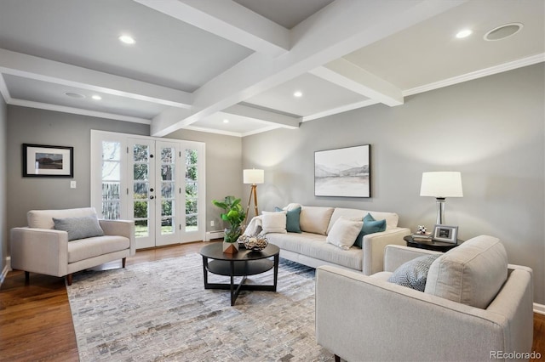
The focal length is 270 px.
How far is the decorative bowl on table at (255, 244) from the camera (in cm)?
299.6
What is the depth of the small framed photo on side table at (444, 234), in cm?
275.6
